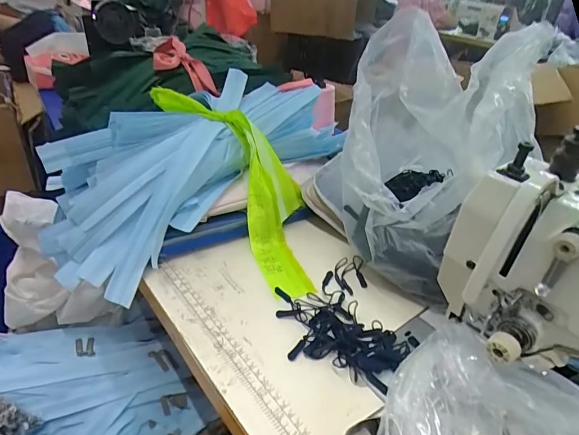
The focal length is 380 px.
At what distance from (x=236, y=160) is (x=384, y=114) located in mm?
235

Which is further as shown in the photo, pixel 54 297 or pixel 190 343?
pixel 54 297

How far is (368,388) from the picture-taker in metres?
0.372

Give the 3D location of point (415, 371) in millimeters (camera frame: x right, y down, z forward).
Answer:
(98, 120, 297)

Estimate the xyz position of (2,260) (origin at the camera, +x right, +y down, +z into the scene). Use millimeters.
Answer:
(-630, 94, 819)

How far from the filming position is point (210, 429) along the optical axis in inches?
23.13

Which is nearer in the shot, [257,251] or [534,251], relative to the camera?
[534,251]

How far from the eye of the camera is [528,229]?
265 mm

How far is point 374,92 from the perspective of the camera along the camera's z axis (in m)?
0.360

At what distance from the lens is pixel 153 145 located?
48.8cm

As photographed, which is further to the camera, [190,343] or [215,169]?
[215,169]

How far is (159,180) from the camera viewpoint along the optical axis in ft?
1.586

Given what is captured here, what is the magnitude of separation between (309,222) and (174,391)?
1.142 feet

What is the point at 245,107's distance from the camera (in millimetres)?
610

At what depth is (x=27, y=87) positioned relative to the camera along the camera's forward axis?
3.021ft

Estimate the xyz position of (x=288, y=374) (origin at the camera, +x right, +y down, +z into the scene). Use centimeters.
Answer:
(-0.1, 15.8, 37.9)

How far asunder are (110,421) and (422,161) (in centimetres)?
59.6

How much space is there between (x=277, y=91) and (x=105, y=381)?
1.770ft

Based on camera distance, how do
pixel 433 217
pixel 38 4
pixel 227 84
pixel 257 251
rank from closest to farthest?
pixel 433 217 < pixel 257 251 < pixel 227 84 < pixel 38 4

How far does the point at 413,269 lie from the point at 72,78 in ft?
1.971

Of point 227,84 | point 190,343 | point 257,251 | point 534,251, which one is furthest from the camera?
point 227,84

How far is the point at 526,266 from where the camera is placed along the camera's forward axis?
27.4 cm

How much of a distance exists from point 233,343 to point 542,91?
1072 millimetres
